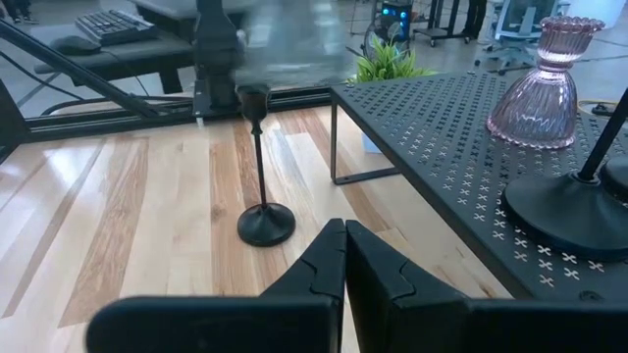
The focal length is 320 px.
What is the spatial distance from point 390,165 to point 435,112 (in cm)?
17.8

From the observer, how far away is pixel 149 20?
3.191 feet

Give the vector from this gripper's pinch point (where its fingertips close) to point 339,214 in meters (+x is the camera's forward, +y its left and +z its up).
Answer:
(0.290, -0.020, -0.025)

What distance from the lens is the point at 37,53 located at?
486 mm

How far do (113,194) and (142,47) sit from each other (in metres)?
0.556

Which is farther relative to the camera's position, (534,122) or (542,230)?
(534,122)

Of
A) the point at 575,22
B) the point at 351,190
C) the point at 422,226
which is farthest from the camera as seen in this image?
the point at 351,190

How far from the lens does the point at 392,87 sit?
1.226 ft

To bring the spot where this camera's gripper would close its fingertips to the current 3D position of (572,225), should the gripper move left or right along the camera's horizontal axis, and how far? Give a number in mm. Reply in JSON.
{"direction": "right", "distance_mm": 127}

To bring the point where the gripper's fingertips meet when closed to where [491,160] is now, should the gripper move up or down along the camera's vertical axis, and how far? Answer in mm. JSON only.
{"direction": "up", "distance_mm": 33}

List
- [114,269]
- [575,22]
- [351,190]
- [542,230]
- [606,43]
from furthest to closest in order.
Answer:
1. [606,43]
2. [351,190]
3. [114,269]
4. [575,22]
5. [542,230]

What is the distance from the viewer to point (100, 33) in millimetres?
845

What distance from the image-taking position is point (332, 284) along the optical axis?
0.063 metres

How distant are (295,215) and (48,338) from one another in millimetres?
256

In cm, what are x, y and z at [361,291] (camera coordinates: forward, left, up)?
(7.9, -1.2, -2.8)

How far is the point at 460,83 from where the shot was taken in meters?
0.385

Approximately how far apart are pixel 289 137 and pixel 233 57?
17.5cm

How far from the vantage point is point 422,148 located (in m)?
0.257

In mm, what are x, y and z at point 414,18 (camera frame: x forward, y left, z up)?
(4568, -1437, 2311)

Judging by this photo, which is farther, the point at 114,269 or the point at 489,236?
the point at 114,269

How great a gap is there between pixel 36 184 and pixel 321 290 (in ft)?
1.829

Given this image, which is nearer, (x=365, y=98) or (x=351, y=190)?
(x=365, y=98)

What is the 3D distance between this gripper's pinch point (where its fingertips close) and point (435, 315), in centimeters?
6.7

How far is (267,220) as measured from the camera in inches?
14.56

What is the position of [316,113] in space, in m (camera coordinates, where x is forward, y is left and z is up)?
(0.644, -0.004, 0.133)

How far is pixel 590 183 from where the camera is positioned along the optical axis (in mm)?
173

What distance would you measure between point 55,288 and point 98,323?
369 mm
